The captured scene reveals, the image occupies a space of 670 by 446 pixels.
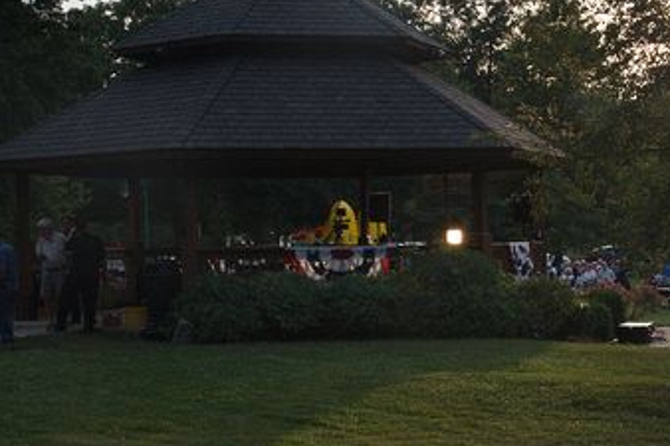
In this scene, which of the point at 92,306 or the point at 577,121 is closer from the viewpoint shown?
the point at 577,121

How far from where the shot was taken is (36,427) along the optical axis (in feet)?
41.5

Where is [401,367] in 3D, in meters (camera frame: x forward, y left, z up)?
(16.76, -0.82, -1.79)

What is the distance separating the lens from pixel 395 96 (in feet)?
79.0

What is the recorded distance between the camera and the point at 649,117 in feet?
49.0

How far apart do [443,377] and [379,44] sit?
11379 millimetres

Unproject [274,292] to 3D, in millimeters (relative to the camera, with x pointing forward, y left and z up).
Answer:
(21358, 939, -1084)

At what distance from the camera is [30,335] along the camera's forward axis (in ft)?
72.6

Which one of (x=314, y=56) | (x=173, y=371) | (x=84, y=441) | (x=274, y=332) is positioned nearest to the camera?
(x=84, y=441)

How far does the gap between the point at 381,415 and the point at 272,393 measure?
6.40ft

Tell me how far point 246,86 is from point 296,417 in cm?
1187

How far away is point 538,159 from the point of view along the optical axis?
609 inches

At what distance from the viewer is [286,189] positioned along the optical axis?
172 feet

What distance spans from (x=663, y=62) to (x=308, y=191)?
3798 cm

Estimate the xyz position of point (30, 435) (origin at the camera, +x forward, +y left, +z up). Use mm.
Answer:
(12177, 2663, -1863)

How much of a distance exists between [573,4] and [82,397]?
683 centimetres

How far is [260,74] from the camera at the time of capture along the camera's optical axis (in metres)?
24.5

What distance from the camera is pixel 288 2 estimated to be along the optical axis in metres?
26.3

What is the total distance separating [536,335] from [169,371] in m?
7.53

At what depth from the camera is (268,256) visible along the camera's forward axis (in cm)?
2352

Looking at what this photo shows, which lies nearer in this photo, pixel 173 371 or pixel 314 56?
pixel 173 371

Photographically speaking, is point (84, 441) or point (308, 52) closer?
point (84, 441)

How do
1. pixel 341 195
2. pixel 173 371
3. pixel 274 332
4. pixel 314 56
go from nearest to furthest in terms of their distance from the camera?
pixel 173 371 < pixel 274 332 < pixel 314 56 < pixel 341 195
